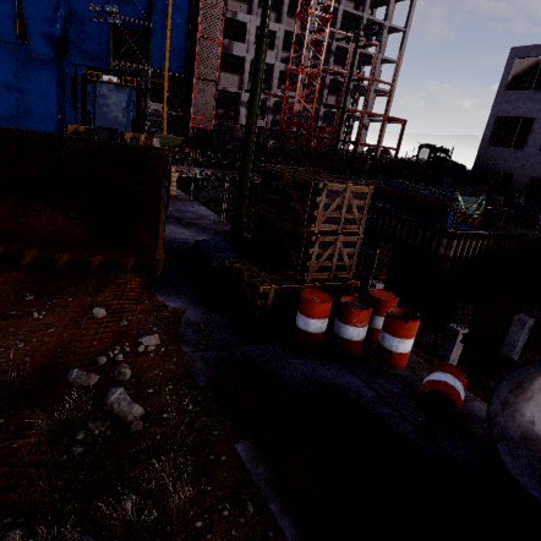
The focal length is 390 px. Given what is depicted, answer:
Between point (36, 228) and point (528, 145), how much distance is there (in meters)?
32.8

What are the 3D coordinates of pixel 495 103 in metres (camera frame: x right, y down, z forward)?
(17.20, -12.88, 31.39)

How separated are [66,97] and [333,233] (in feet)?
134

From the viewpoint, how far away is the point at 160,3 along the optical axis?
129 ft

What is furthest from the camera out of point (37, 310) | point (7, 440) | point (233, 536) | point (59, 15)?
point (59, 15)

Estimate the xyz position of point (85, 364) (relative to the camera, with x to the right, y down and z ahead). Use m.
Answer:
(-2.64, 1.33, 5.40)

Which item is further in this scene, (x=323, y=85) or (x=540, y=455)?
(x=323, y=85)

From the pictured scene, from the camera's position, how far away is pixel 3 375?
4857 millimetres

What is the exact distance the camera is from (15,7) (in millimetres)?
33926

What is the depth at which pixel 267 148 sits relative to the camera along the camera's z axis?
38.0m

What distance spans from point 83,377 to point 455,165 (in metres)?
36.7

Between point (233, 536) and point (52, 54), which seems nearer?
point (233, 536)

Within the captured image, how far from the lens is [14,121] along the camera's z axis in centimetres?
3673

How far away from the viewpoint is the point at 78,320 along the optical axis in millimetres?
6223

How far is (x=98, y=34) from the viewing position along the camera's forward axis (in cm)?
3764

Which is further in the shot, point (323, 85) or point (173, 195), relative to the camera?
point (323, 85)

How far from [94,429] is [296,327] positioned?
11.8ft

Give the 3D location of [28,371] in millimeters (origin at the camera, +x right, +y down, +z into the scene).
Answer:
(-3273, 1362, 5091)

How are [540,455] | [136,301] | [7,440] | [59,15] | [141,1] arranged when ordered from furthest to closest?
[141,1]
[59,15]
[136,301]
[540,455]
[7,440]

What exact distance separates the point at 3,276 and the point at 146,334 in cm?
357

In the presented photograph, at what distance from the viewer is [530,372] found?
4.34m

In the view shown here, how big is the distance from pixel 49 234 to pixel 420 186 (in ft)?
65.6

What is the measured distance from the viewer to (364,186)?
728 centimetres
